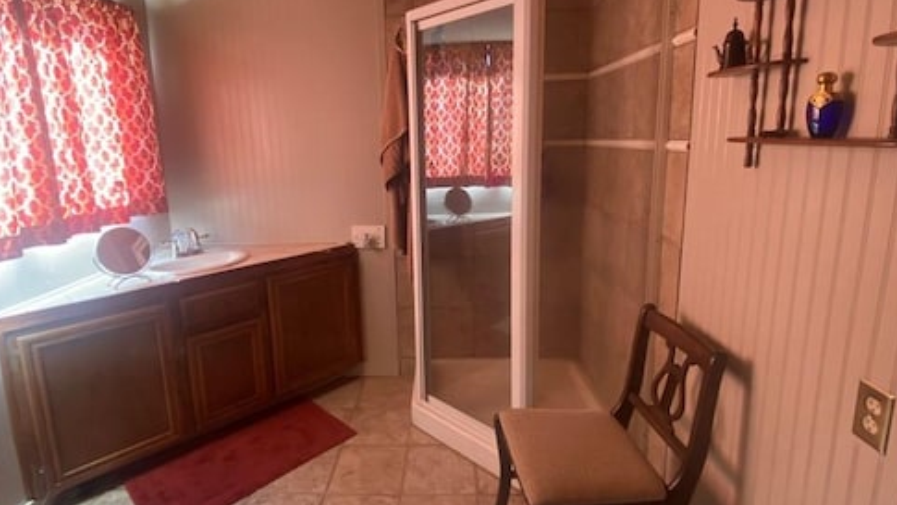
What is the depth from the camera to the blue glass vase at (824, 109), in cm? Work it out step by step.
Edges: (828, 71), (822, 139)
Actual size parallel to the image plane ≈ 13.5 cm
Size in pixels = √((828 − 822)² + (139 − 71)²) = 68 px
Focal length ≈ 490 px
Distance = focal length × actual size / size in pixels = 490 × 13.5 / 68 = 97.3 cm
